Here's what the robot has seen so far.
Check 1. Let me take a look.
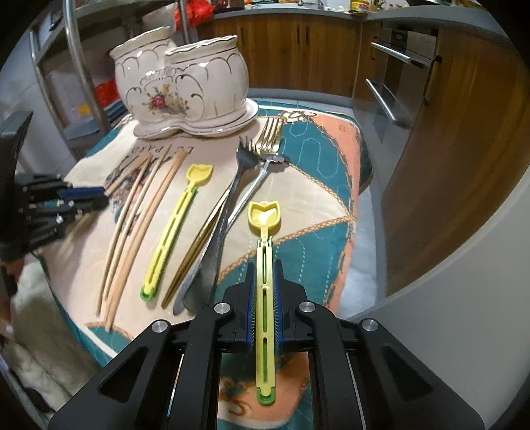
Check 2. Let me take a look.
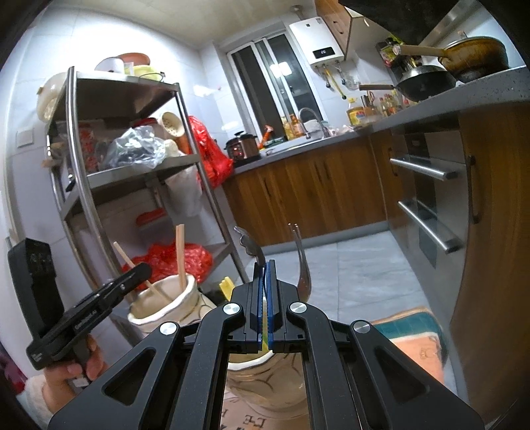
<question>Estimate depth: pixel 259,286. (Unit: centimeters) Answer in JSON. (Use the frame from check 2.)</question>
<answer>{"value_cm": 9.8}</answer>
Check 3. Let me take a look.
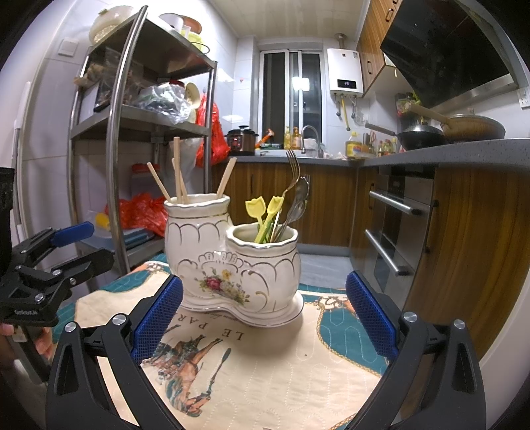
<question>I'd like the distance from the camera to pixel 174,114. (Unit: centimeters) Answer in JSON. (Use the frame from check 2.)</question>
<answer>{"value_cm": 112.9}</answer>
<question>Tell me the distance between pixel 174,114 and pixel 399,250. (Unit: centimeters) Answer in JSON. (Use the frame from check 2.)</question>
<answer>{"value_cm": 171.7}</answer>
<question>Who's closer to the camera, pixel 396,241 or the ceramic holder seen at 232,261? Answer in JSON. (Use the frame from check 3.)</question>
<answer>{"value": "ceramic holder seen at 232,261"}</answer>
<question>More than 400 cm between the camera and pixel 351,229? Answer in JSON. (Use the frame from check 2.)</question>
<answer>{"value": false}</answer>
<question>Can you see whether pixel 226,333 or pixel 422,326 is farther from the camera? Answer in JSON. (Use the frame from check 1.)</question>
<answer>{"value": "pixel 422,326"}</answer>
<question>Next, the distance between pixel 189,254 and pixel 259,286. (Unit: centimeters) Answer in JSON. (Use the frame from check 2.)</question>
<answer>{"value_cm": 67.2}</answer>
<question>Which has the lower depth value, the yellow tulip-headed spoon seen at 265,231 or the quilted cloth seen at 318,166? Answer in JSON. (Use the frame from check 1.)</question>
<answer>{"value": "yellow tulip-headed spoon"}</answer>
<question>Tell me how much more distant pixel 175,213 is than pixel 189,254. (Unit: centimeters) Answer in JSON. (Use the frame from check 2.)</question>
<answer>{"value_cm": 36.8}</answer>
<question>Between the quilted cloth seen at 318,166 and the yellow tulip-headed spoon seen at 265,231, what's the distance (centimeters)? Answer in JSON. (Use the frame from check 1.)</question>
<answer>{"value_cm": 9.2}</answer>
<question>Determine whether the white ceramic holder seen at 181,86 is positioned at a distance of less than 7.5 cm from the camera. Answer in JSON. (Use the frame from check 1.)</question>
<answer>{"value": false}</answer>
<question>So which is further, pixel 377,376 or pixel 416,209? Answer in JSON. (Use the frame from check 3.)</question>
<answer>{"value": "pixel 416,209"}</answer>
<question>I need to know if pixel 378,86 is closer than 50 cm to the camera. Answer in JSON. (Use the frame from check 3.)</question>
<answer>{"value": false}</answer>
